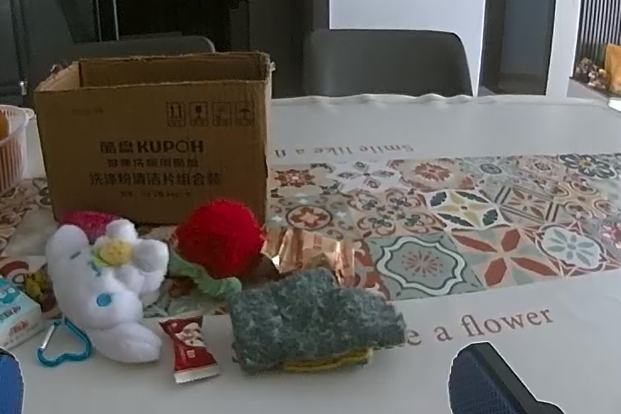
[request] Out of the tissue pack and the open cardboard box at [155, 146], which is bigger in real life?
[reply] open cardboard box
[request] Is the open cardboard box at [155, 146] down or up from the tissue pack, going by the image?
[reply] up
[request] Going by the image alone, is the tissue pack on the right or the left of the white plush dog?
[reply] left
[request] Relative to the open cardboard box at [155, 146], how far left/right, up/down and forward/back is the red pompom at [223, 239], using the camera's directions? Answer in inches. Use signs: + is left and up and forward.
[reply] -2.6, -3.3, -3.0
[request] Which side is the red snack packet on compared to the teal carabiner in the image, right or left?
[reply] right
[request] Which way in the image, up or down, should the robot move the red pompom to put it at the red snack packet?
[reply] down
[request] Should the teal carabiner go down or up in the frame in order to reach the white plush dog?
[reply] up
